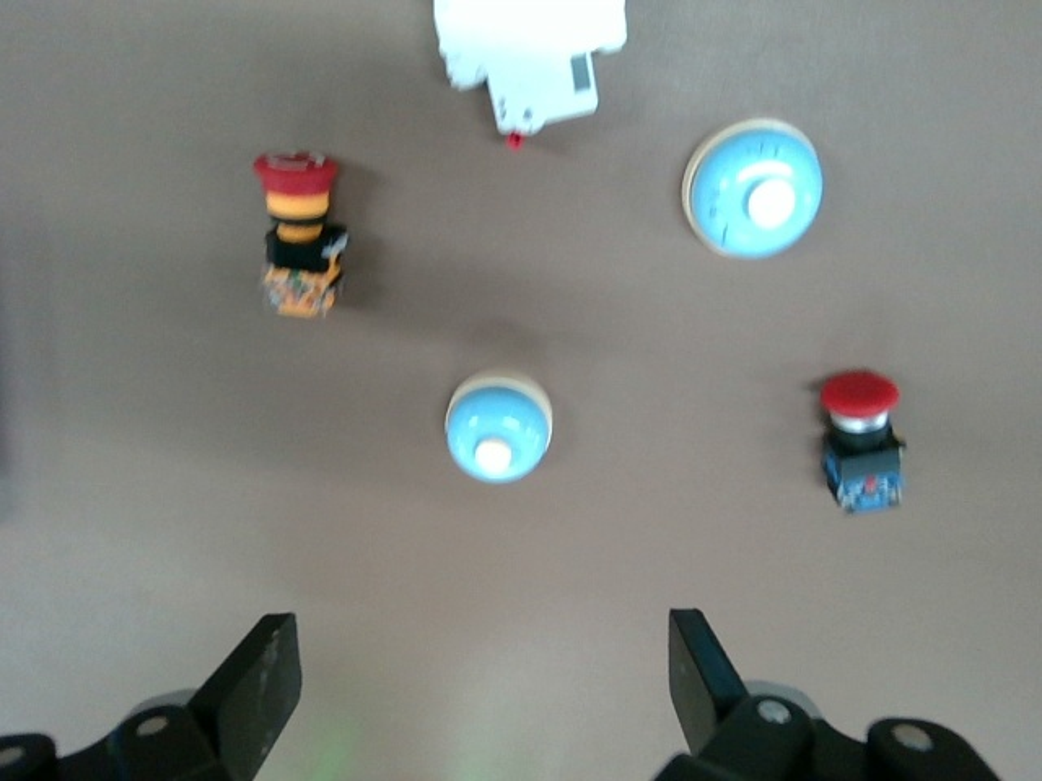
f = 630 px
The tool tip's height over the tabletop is 214 millimetres.
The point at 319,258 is 25 millimetres above the tabletop.
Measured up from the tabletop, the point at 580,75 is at 33 millimetres.
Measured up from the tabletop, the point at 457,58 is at 32 millimetres.
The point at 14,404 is 0 millimetres above the tabletop.
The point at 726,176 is 25 millimetres above the tabletop.
